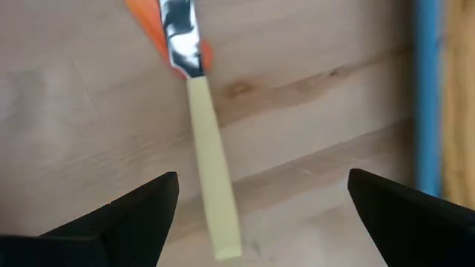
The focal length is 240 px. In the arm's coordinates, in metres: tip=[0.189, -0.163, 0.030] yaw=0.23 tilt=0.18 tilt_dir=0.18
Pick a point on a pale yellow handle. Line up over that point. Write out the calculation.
Pale yellow handle: at (205, 142)
Spot straight below the gripper: (238, 133)
Error right in the image ≈ -0.024 m
Error up in the image ≈ 0.002 m
Image right, in the arm's axes = (cos(yaw), sin(yaw)) = (cos(0.23), sin(0.23)) = (0.974, 0.228)
Image up, in the arm's axes = (-sin(yaw), cos(yaw)) = (-0.228, 0.974)
Move = error right * image right + error up * image up = -0.024 * (0.974, 0.228) + 0.002 * (-0.228, 0.974) = (-0.024, -0.004) m
Target = tip + move = (0.189, -0.163) + (-0.024, -0.004) = (0.165, -0.167) m
Length of the move = sqrt((-0.024)^2 + (-0.004)^2) = 0.024 m
Lined up to begin with (within 0.02 m)? 0.024 >= 0.02, so no
